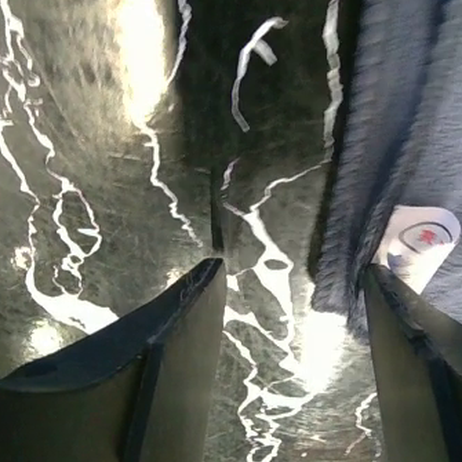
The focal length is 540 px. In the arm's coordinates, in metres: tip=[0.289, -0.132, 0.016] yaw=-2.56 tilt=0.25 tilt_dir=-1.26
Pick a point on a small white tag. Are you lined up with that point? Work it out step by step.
Small white tag: at (419, 237)
Where the gripper would land: (292, 256)
Gap right in the picture: about 0.035 m
Gap up in the picture: about 0.008 m
Picture right, in the arm's axes = (cos(yaw), sin(yaw)) = (cos(-2.56), sin(-2.56)) = (-0.836, -0.549)
Picture up, in the arm's axes = (-sin(yaw), cos(yaw)) = (0.549, -0.836)
Move = gap right * picture right + gap up * picture up = 0.035 * (-0.836, -0.549) + 0.008 * (0.549, -0.836) = (-0.025, -0.026) m
Target = tip + move = (0.289, -0.132) + (-0.025, -0.026) = (0.264, -0.158) m
Length of the move = sqrt((-0.025)^2 + (-0.026)^2) = 0.036 m
Lined up (within 0.02 m)? 0.036 >= 0.02, so no
